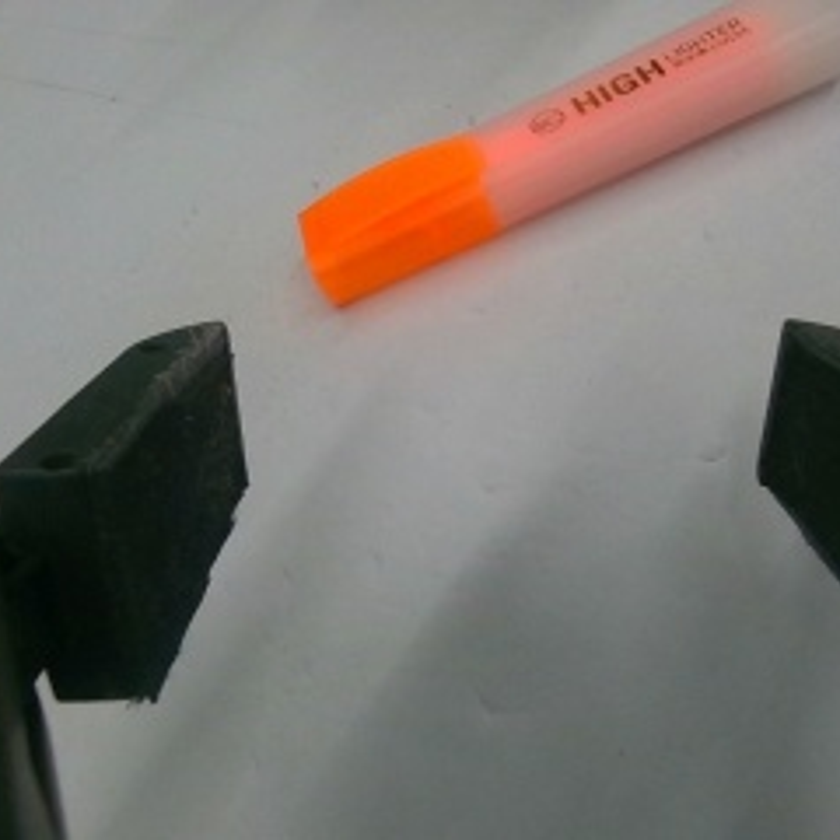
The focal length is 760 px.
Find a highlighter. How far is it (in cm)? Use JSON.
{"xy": [435, 201], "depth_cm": 15.5}
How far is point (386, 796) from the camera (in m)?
0.11
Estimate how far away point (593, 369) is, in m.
0.14
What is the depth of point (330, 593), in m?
0.13
